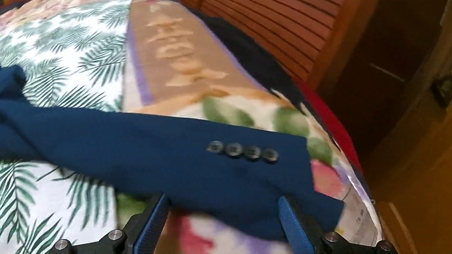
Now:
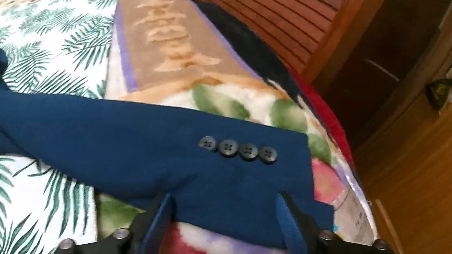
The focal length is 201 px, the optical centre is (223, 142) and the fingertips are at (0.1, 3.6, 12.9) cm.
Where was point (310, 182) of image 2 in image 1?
[310, 180]
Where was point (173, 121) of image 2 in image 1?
[183, 129]
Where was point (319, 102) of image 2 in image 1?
[322, 108]
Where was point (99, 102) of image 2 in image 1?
[115, 114]
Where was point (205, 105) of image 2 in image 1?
[213, 116]
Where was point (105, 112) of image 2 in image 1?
[121, 123]
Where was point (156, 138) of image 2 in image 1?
[169, 143]
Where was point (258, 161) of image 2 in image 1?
[261, 161]
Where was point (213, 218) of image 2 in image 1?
[220, 211]
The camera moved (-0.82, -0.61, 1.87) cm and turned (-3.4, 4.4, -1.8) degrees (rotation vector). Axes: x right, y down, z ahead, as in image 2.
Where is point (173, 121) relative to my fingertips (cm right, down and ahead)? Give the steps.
Same point in image 1: (183, 129)
Lens distortion: small
With the camera's turn undone = (183, 129) rotated by (3.4, -4.4, 1.8) degrees = (167, 115)
Parallax in x = 167 − 173 = -6 px, too small to triangulate
Depth ≈ 14.7 cm
Right of the camera = (x − centre x) × depth ÷ focal length = (173 − 223) × 14.7 ÷ 201 = -3.7 cm
Down from the camera = (y − centre y) × depth ÷ focal length = (121 − 142) × 14.7 ÷ 201 = -1.5 cm
From the fingertips = (right, down, depth) − fingertips = (-3.7, -1.5, 14.7) − (0.1, 3.6, 12.9) = (-3.8, -5.1, 1.8) cm
Would the fingertips close on that exact spot? no
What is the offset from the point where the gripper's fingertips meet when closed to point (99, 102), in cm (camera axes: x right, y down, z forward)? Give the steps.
Same point in image 1: (115, 114)
Lens distortion: too large to triangulate
Depth ≈ 13.8 cm
Right of the camera ≈ -10.0 cm
Down from the camera ≈ -3.3 cm
From the fingertips = (right, down, depth) − fingertips = (-10.0, -3.3, 13.8) − (0.1, 3.6, 12.9) = (-10.1, -6.9, 0.9) cm
Would the fingertips close on that exact spot? no
